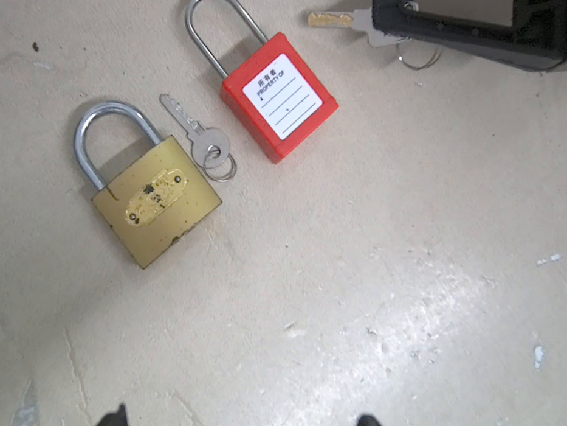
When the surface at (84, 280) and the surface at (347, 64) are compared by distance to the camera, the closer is the surface at (84, 280).
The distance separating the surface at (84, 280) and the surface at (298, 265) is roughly 106 mm.
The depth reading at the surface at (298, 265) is 213 mm.
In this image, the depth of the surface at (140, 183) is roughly 181 mm.
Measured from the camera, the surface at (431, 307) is 229 mm away.
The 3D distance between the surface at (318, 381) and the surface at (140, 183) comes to 128 mm.
